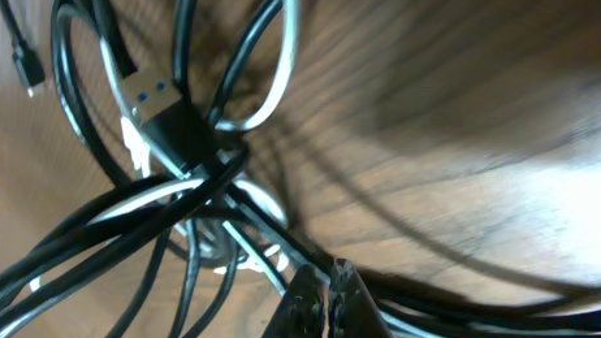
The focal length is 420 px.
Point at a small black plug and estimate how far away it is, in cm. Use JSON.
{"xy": [26, 61], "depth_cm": 20.0}
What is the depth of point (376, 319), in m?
0.069
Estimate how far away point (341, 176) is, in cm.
12.7
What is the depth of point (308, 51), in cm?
10.9
